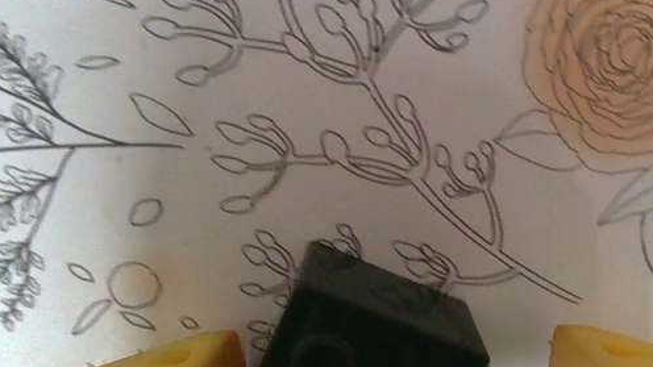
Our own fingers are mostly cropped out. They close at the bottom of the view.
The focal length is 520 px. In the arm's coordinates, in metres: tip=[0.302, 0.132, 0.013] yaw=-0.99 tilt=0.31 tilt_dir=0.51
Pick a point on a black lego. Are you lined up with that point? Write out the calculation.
Black lego: at (364, 363)
Where the gripper would land: (398, 354)
Offset right in the image ≈ -0.006 m
Offset up in the image ≈ 0.007 m
Image right, in the arm's axes = (cos(yaw), sin(yaw)) = (cos(-0.99), sin(-0.99)) = (0.549, -0.836)
Image up, in the arm's axes = (-sin(yaw), cos(yaw)) = (0.836, 0.549)
Move = offset right * image right + offset up * image up = -0.006 * (0.549, -0.836) + 0.007 * (0.836, 0.549) = (0.003, 0.009) m
Target = tip + move = (0.302, 0.132) + (0.003, 0.009) = (0.305, 0.141) m
Distance to move = sqrt(0.003^2 + 0.009^2) = 0.009 m
Lined up (within 0.02 m)? 0.009 < 0.02, so yes
